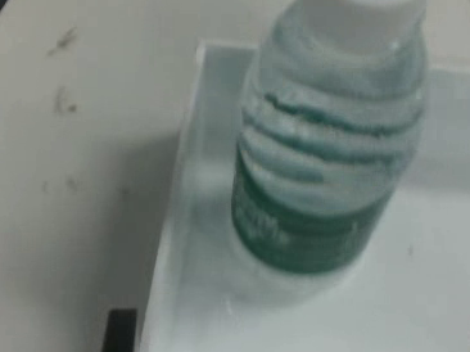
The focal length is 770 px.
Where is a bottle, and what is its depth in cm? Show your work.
Position in the image: (331, 107)
Opposite edges: (247, 74), (424, 105)
Size in the image = sqrt((424 - 247)^2 + (105 - 74)^2) = 180 px
Real size: about 6.1 cm
Distance = focal length * real size / size in the image = 770 * 6.1 / 180 = 26.1 cm
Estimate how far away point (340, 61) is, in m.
0.24
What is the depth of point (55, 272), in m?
0.36
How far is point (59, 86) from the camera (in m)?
0.41
